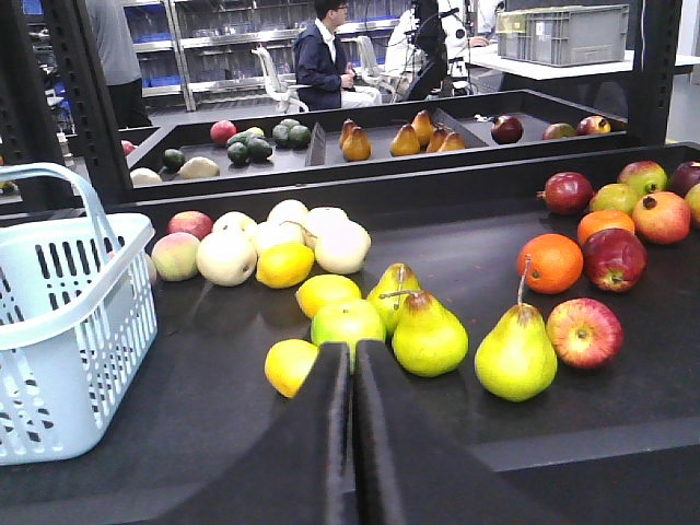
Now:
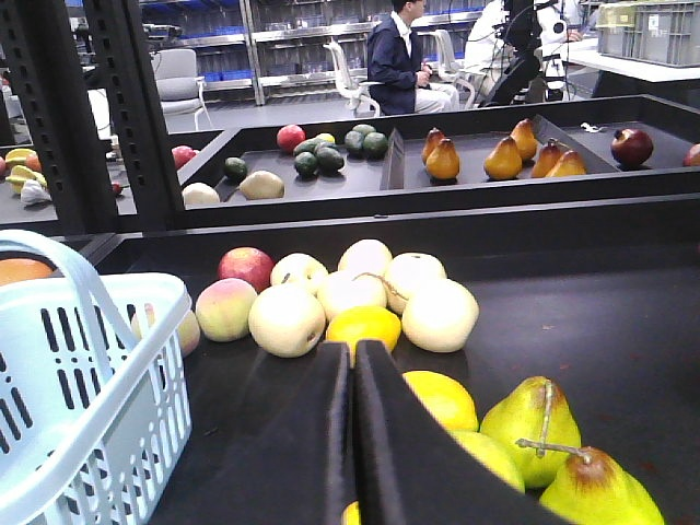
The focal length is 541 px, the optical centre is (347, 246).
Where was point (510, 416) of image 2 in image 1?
[380, 289]
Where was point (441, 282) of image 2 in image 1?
[344, 223]
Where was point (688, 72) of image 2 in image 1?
[567, 71]
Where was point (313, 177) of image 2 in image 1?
[245, 165]
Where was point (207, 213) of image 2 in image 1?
[153, 190]
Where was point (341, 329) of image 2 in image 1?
[267, 259]
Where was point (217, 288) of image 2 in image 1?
[168, 238]
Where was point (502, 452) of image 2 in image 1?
[373, 310]
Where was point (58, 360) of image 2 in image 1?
[49, 285]
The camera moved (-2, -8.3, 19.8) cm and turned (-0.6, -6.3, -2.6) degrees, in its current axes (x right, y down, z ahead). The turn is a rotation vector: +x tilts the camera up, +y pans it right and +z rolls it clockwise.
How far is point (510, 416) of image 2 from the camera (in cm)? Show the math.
In image 1: (380, 289)
Lens distortion: small
Without the rotation = (380, 289) rotated by (0.6, 6.3, 2.6) degrees = (438, 287)
Parallax in y = 287 - 416 = -129 px
Pixels from centre = 287 - 246 = 41 px
Depth = (focal length * move down - pixels from centre * move ahead) / parallax = (541 * (-8.3) - 41 * 19.8) / (-129) = (-4490.3 - 811.8) / (-129) = -5302.1 / (-129) = 41.1 cm
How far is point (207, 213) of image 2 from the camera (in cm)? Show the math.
In image 1: (153, 190)
Lens distortion: small
Without the rotation = (153, 190) rotated by (0.6, 6.3, 2.6) degrees = (220, 179)
Parallax in y = 179 - 213 = -34 px
Pixels from centre = 179 - 246 = -67 px
Depth = (focal length * move down - pixels from centre * move ahead) / parallax = (541 * (-8.3) - (-67) * 19.8) / (-34) = (-4490.3 - (-1326.6)) / (-34) = -3163.7 / (-34) = 93.0 cm
